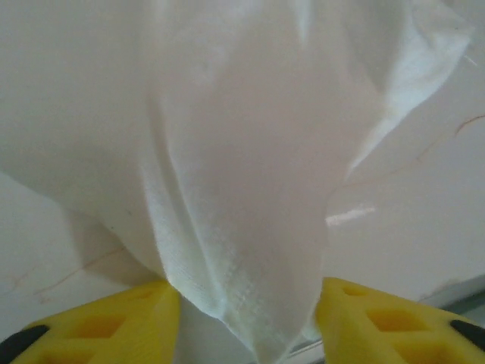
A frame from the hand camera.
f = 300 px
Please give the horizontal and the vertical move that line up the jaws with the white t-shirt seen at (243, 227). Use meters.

0.002 m left and 0.020 m up.

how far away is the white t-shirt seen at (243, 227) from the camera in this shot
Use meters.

0.090 m.

